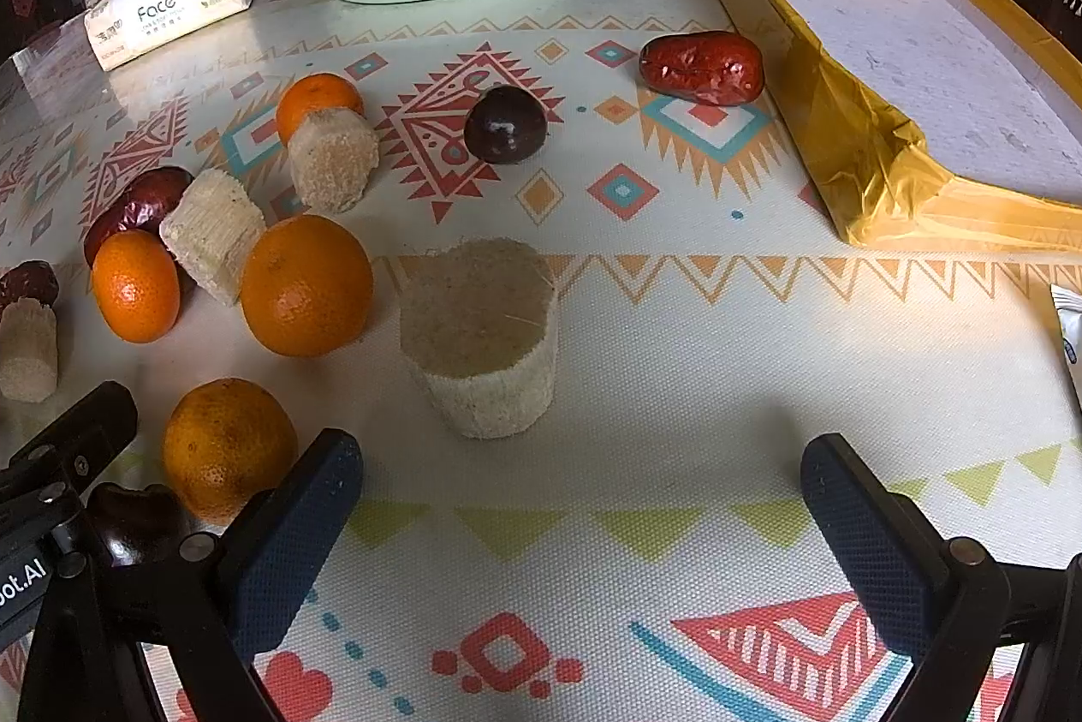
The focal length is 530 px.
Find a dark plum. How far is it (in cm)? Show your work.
Location: (505, 125)
Opposite edges: (488, 164), (525, 90)
Apparent size = sqrt((525 - 488)^2 + (164 - 90)^2) = 83 px
Real size: about 2.6 cm
Distance = focal length * real size / apparent size = 530 * 2.6 / 83 = 16.6 cm
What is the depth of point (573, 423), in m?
0.117
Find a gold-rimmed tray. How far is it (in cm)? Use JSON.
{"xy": [933, 71], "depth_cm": 22.1}
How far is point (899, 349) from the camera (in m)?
0.127
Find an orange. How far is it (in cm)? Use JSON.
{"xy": [306, 285], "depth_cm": 10.6}
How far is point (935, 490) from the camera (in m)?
0.103
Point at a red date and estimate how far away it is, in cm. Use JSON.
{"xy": [702, 67], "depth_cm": 17.0}
